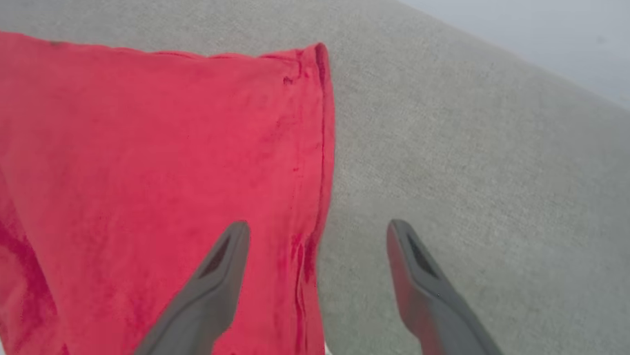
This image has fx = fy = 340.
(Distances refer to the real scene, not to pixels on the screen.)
> What's the distance between the point at (363, 39) and the point at (106, 180)?
That's roughly 24.1 centimeters.
> From where this photo was taken, how far away is the point at (341, 304)?
I'd say 21.9 centimeters.
> What depth does the camera see the point at (252, 135) at?
The camera is 25.2 centimeters from the point at (252, 135).
> How far off is the point at (456, 38) from whoever took this picture?
Approximately 32.0 centimeters.
> Quick one: how much further out is the point at (363, 39) than the point at (106, 180)?
My estimate is 7.8 centimeters.
> depth from camera for the point at (499, 65)
Looks like 31.1 centimeters.
> How far does the point at (223, 137) lie from the point of view of this shot?
I'd say 25.1 centimeters.
